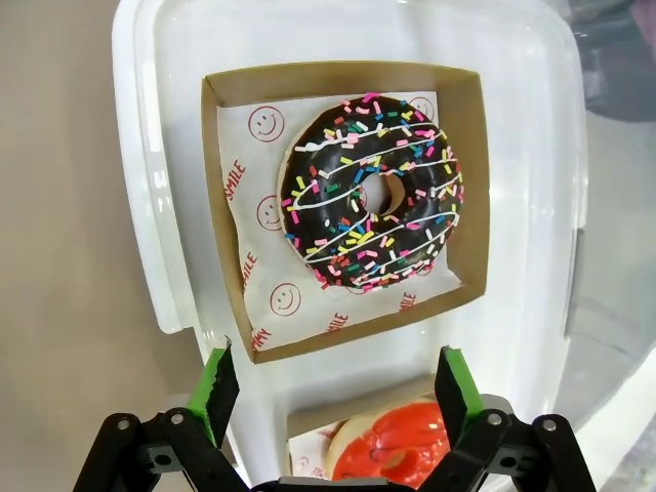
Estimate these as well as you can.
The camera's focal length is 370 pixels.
**Distance from camera to the red-glazed donut at pixel column 395, row 447: does it exceed 50 cm?**
No.

**Give me the range from the camera to point column 306, row 361.**
Estimated at 21.2 cm.

**Relative to point column 309, row 306, how far back does point column 538, row 111 sit?**
Something like 3.4 cm.

**Which has the lower depth value, point column 325, row 138 or point column 393, row 316?**
It's point column 325, row 138.

**Let me know the depth of point column 121, row 373.**
Its depth is about 18.1 cm.

**Kindly provide the distance between the red-glazed donut at pixel column 395, row 447 and point column 306, row 361.**
Around 8.1 cm, point to point.

**Determine the distance from point column 538, row 111 to point column 69, row 400.**
The distance is about 37.5 cm.

